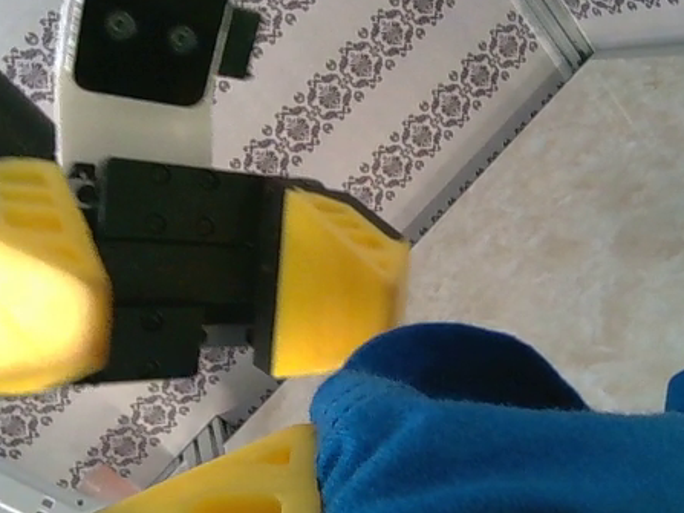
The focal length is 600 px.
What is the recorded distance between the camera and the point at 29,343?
0.340 feet

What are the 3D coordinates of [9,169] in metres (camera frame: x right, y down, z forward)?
(-0.080, -0.021, 0.139)

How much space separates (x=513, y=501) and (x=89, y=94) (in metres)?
0.159

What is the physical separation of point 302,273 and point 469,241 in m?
0.565

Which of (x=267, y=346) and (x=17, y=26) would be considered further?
(x=17, y=26)

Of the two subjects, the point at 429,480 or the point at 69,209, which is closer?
the point at 429,480

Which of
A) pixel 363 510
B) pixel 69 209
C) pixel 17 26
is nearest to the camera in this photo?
pixel 363 510

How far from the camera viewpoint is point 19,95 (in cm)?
23.4

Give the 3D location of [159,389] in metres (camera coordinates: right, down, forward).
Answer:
(-0.250, 0.182, 0.823)

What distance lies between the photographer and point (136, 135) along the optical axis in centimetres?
18.3

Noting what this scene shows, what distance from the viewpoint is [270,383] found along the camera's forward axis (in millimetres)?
871

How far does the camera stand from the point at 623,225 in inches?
22.05

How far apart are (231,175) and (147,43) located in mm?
48

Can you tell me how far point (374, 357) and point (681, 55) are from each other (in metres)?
0.704

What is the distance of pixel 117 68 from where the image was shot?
0.172 metres

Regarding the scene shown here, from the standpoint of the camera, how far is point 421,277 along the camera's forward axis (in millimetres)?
736

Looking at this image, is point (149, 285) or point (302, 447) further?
point (149, 285)

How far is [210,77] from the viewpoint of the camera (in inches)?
7.32

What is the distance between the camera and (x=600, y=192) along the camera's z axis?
0.614 meters

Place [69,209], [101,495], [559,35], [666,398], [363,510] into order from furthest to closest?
1. [559,35]
2. [101,495]
3. [666,398]
4. [69,209]
5. [363,510]

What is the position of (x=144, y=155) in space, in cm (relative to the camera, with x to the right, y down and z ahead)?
(-6.2, -3.2, 18.5)

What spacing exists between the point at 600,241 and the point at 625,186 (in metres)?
0.070

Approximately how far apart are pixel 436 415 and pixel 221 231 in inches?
5.15
